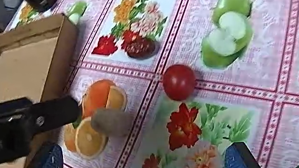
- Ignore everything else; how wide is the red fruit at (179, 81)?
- 0.031 m
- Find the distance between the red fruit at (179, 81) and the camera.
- 0.246 m
